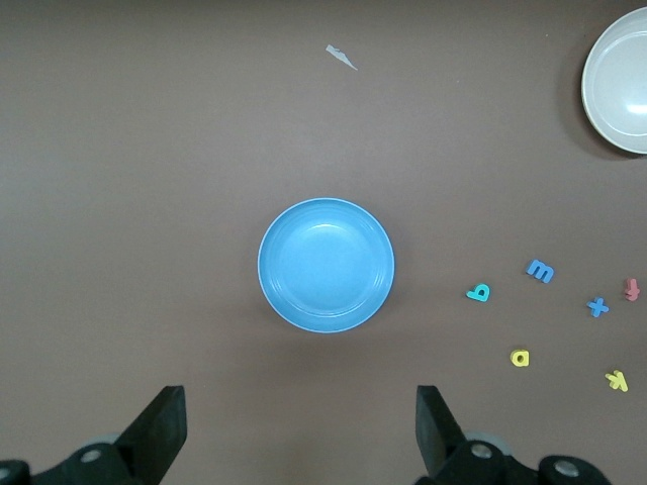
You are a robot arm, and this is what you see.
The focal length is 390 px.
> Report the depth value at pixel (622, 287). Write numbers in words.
five hundred eighty-four millimetres
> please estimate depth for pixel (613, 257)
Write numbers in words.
five hundred eighty millimetres
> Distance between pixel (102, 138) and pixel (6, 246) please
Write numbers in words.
two hundred twenty-seven millimetres
